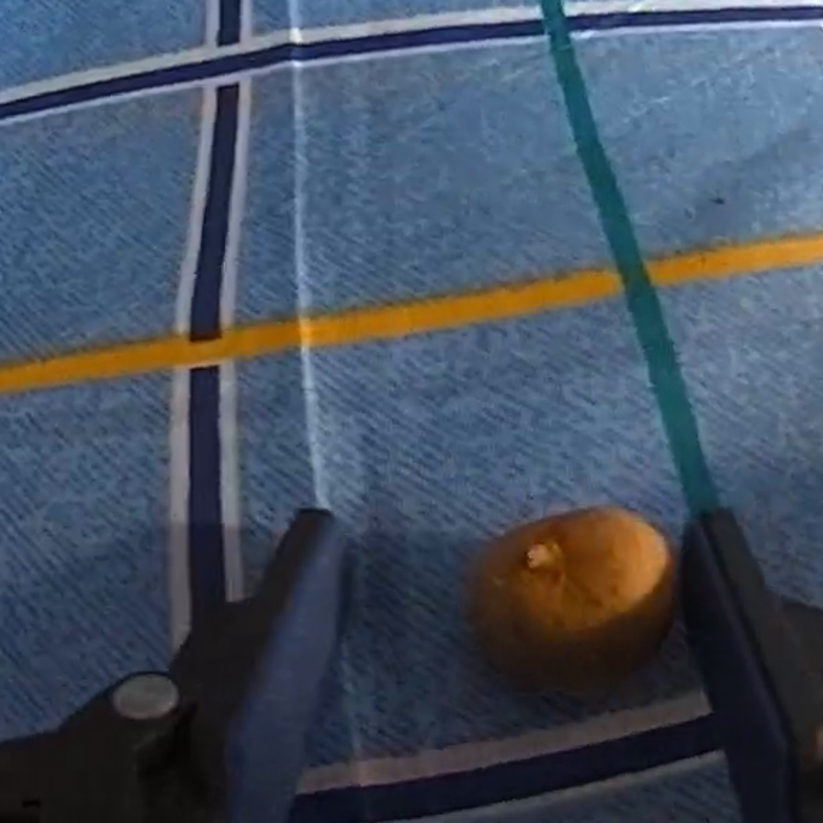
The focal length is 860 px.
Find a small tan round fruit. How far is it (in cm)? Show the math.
Position in the image: (573, 598)
Opposite edges: (472, 623), (677, 584)
Size in pixels = √((677 − 472)² + (623 − 584)²) = 209 px
Real size ≈ 2.7 cm
Depth = focal length × real size / size in pixels = 860 × 2.7 / 209 = 11.1 cm
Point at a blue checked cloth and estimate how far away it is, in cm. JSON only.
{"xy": [398, 55], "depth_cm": 19.1}
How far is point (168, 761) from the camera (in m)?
0.068
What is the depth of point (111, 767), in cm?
6.3
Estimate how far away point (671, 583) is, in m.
0.107
